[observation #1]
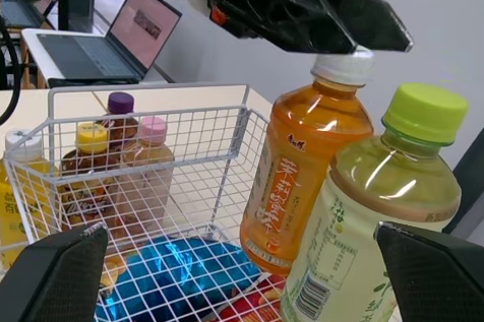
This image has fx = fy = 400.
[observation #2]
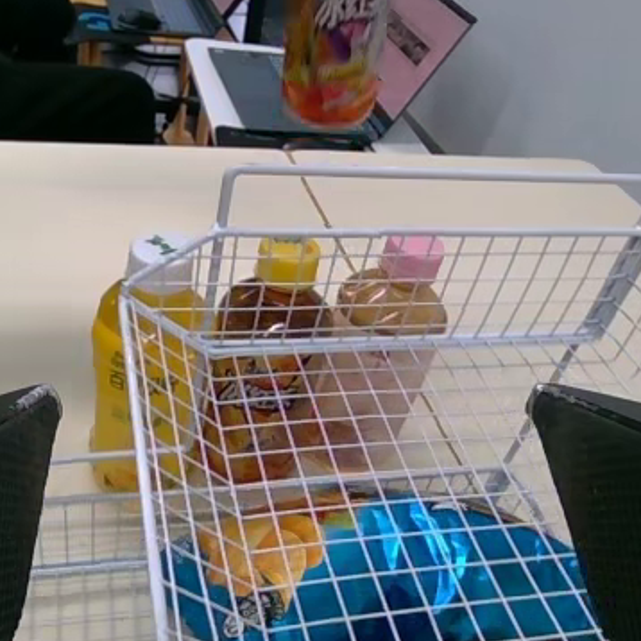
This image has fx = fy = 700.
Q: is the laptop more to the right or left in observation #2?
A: right
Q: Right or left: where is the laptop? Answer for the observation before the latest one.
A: left
